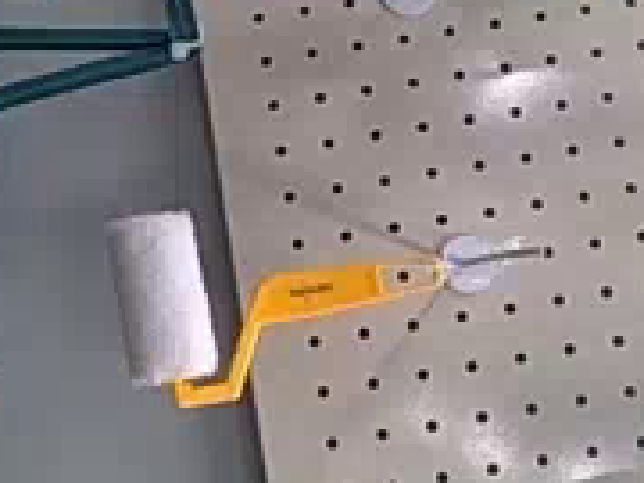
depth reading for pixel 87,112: 49.4 centimetres
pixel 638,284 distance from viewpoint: 47.3 centimetres
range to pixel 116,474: 46.6 centimetres
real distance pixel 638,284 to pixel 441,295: 11.6 centimetres
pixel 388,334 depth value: 45.9 centimetres
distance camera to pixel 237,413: 47.4 centimetres
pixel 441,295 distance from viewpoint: 46.4 centimetres
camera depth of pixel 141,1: 50.6 centimetres
